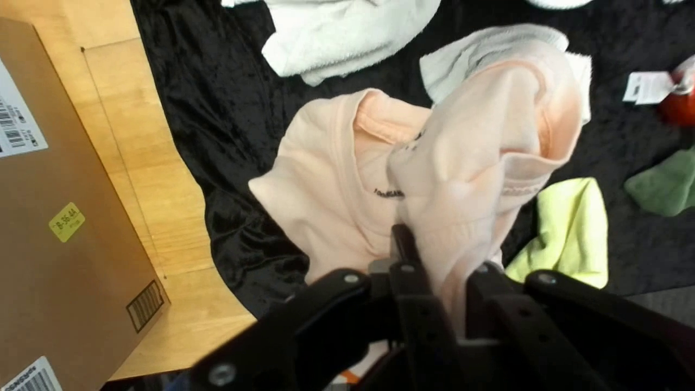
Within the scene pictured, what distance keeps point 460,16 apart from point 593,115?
0.21m

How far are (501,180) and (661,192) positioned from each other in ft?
1.57

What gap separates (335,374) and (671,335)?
8.5cm

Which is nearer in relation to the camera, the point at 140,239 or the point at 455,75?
the point at 455,75

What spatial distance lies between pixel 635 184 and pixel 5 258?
0.68 meters

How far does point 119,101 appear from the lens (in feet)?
1.60

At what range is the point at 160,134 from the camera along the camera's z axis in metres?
0.50

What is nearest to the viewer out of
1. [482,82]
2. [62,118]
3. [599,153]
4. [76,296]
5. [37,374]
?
[482,82]

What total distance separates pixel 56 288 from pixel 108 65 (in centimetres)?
26.5

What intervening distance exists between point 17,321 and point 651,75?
2.301 feet

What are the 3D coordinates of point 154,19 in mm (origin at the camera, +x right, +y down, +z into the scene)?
(-226, -207, 463)

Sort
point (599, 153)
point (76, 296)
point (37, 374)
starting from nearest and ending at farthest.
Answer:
point (37, 374) < point (76, 296) < point (599, 153)

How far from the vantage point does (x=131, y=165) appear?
0.51 meters

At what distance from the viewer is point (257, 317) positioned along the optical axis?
1.839 ft

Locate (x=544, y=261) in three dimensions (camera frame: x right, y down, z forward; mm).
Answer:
(242, 79, 494)

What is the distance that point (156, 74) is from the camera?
479mm

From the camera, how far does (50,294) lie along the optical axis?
369mm

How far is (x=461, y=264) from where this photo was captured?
12.9 centimetres

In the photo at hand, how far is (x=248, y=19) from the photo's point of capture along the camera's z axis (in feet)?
1.52

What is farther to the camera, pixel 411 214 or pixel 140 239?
pixel 140 239

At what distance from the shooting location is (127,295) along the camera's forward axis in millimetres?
477

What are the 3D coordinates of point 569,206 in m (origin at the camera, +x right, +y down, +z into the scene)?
(0.267, 0.010, 0.484)
